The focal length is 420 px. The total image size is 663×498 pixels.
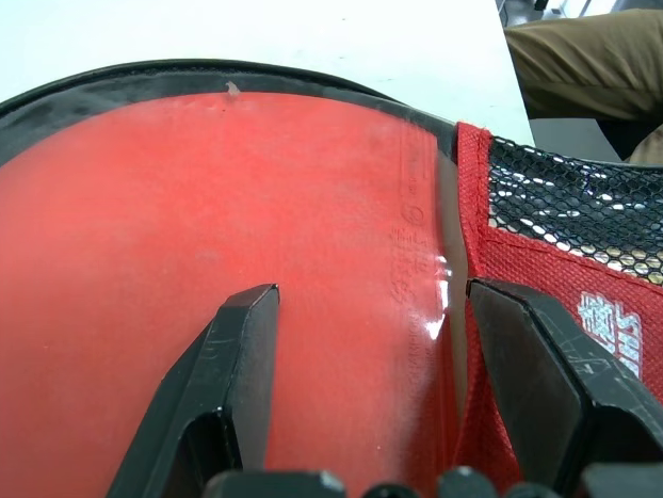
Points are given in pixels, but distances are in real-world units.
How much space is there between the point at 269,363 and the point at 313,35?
0.193 m

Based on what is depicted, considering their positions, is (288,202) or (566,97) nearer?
(288,202)

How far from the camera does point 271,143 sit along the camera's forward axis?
0.496 ft

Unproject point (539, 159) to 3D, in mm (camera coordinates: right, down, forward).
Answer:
(69, -30, 138)

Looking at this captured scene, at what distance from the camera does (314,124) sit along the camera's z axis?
15.6 cm

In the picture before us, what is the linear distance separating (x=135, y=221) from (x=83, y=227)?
0.59 inches

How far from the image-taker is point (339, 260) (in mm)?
126

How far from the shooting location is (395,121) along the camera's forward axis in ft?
0.515

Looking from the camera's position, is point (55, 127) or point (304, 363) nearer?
point (304, 363)

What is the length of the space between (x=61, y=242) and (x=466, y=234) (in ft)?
0.390

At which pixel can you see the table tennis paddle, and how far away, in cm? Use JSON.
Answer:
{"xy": [204, 226], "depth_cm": 13.0}

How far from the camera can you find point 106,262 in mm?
119

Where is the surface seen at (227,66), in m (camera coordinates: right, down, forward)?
(-0.041, -0.073, 0.166)

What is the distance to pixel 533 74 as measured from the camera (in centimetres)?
71.5

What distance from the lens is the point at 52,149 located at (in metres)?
0.143

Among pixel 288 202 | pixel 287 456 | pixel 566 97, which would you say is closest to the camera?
pixel 287 456

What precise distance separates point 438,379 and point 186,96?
13.5 cm

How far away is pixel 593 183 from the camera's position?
0.443 feet
